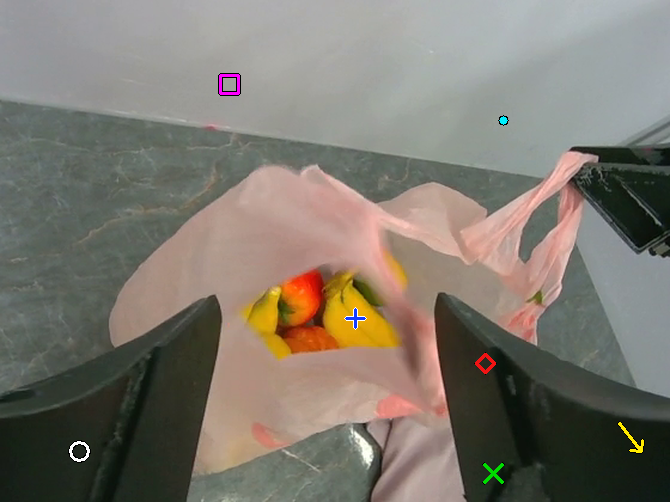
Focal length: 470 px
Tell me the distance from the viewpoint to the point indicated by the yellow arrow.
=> The camera is 5.2 cm from the point indicated by the yellow arrow.
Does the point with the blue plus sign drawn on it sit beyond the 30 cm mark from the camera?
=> Yes.
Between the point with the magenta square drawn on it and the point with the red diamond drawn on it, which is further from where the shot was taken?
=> The farther one is the point with the magenta square drawn on it.
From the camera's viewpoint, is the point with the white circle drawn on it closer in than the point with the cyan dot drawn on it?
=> Yes.
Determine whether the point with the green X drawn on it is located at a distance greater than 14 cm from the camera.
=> No.
